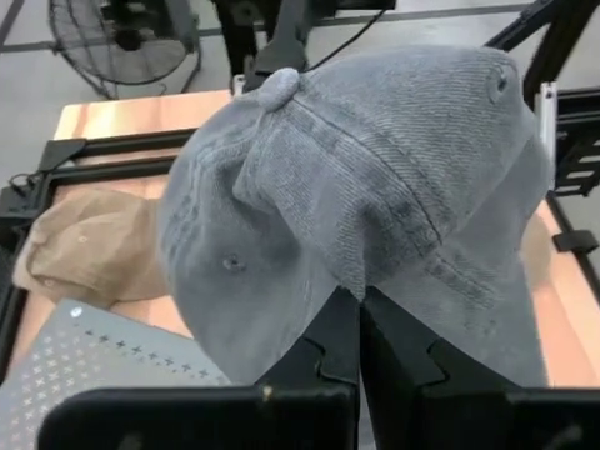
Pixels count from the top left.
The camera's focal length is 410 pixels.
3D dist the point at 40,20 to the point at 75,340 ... 2.67 metres
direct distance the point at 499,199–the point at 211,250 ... 0.10 metres
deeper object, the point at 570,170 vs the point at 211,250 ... the point at 570,170
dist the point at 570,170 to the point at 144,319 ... 0.76 metres
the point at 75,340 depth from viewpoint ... 0.36 metres
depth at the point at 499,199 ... 0.13 metres
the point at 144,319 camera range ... 0.51 metres
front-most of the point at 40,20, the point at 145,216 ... the point at 145,216
